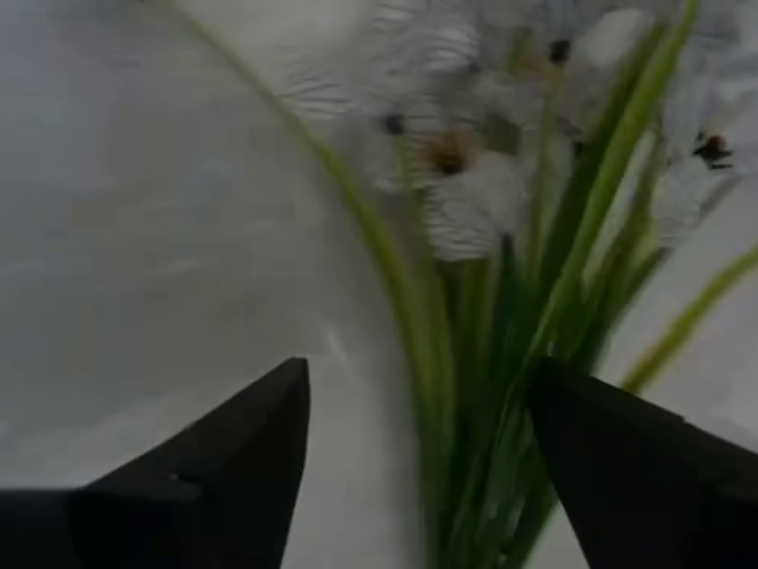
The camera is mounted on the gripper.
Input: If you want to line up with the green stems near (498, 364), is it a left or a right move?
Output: Right.
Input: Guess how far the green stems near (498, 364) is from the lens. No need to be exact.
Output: Roughly 5 inches.
